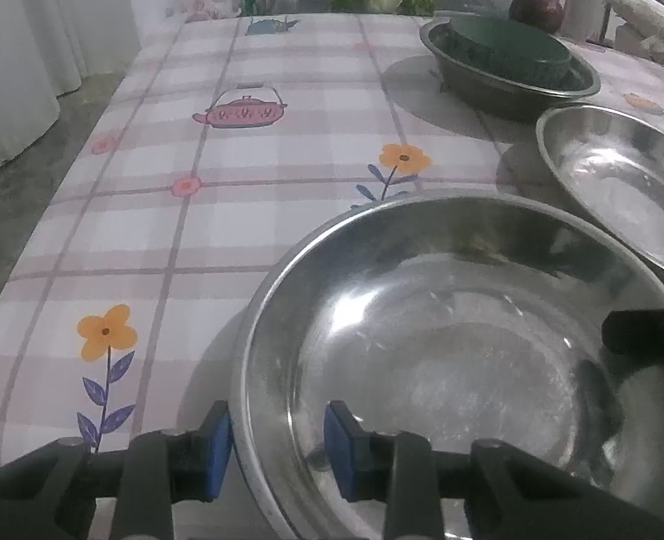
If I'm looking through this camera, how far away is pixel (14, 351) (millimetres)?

Approximately 203 mm.

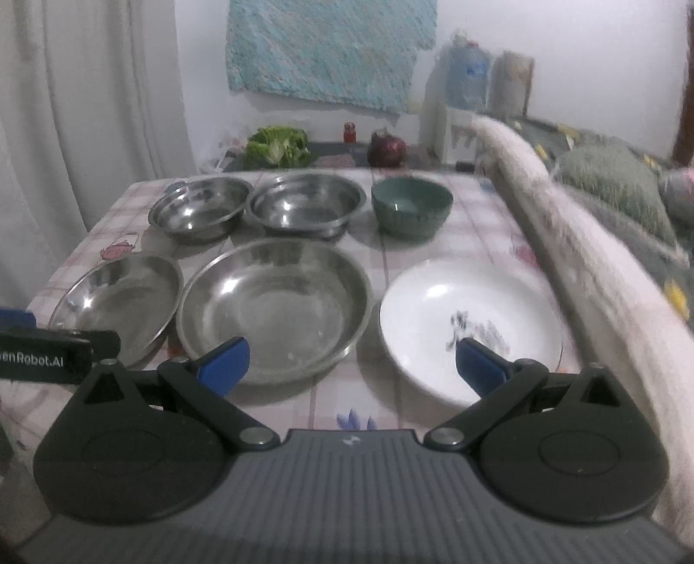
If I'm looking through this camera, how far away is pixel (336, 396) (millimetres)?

Approximately 263 mm.

